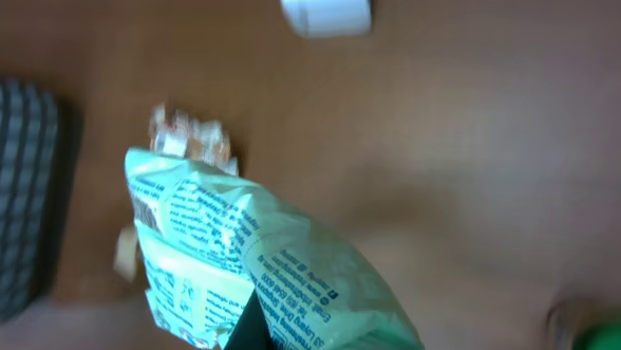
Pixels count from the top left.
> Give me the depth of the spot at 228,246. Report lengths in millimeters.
approx. 89 mm
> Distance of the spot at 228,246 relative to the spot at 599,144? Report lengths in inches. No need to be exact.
approx. 13 in
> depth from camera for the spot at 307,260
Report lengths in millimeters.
approx. 76 mm
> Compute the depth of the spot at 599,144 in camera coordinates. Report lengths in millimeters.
approx. 289 mm
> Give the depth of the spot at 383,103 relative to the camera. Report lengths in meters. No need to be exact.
approx. 0.36 m
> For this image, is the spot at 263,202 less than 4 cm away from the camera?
nope
